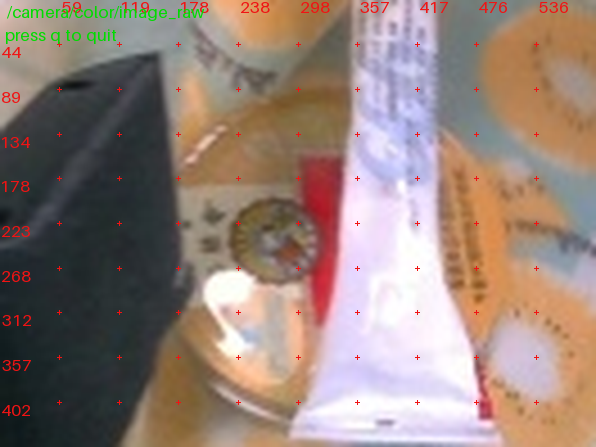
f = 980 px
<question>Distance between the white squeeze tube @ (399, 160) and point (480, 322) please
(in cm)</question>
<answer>around 3.7 centimeters</answer>
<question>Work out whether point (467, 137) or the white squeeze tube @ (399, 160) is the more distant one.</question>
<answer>point (467, 137)</answer>
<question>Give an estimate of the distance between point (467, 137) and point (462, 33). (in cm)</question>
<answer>around 3.0 centimeters</answer>
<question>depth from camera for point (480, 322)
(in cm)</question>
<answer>around 18.8 centimeters</answer>
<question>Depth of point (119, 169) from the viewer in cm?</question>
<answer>around 9.6 centimeters</answer>
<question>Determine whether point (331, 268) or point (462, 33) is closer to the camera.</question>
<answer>point (331, 268)</answer>
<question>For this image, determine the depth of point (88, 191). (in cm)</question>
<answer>around 8.9 centimeters</answer>
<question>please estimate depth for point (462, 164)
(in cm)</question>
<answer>around 20.2 centimeters</answer>
